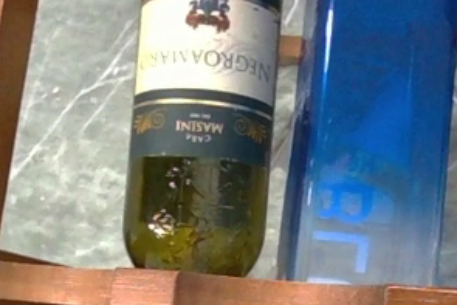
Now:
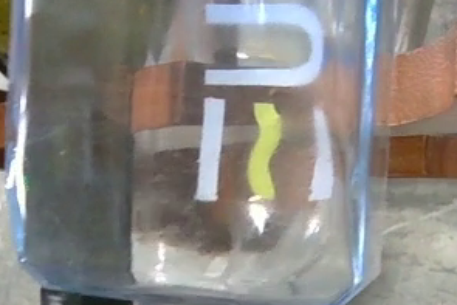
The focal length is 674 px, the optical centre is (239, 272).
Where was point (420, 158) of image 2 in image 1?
hidden
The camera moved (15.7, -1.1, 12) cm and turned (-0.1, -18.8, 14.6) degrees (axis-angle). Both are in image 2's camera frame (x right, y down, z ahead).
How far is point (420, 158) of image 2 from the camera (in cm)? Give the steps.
In image 1: hidden, so can't triangulate
Estimated depth ≈ 24.0 cm
